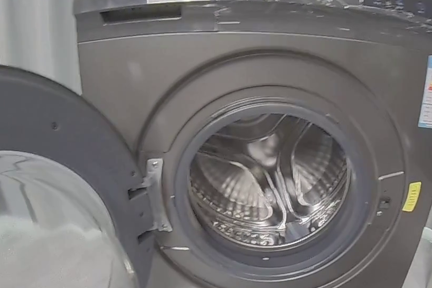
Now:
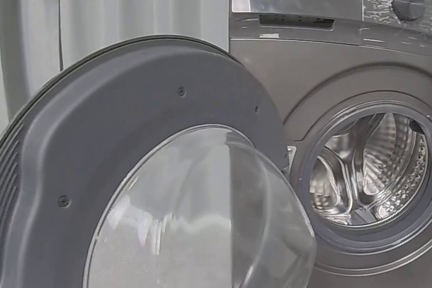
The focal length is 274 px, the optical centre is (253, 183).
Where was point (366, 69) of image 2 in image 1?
[235, 61]
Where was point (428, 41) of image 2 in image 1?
[316, 16]
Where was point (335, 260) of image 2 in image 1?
[233, 287]
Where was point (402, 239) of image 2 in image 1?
[315, 266]
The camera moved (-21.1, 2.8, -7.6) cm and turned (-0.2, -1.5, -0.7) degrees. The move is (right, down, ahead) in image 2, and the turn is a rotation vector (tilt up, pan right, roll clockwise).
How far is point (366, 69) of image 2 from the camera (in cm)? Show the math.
Same point in image 1: (235, 61)
Lens distortion: too large to triangulate
Depth by eye ≈ 43.6 cm
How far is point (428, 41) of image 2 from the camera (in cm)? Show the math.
Same point in image 1: (316, 16)
Lens distortion: too large to triangulate
Depth by eye ≈ 39.6 cm
